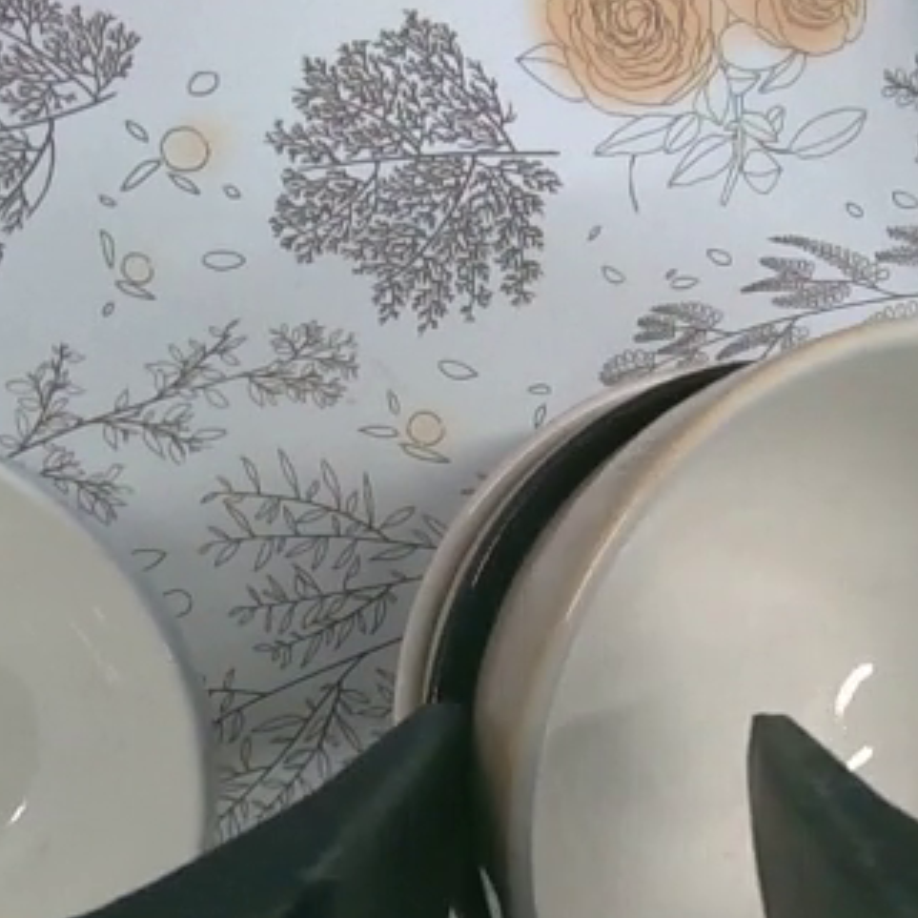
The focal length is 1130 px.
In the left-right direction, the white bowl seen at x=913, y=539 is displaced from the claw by 47 millimeters right.
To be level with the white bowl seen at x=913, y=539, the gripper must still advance 35 millimeters.
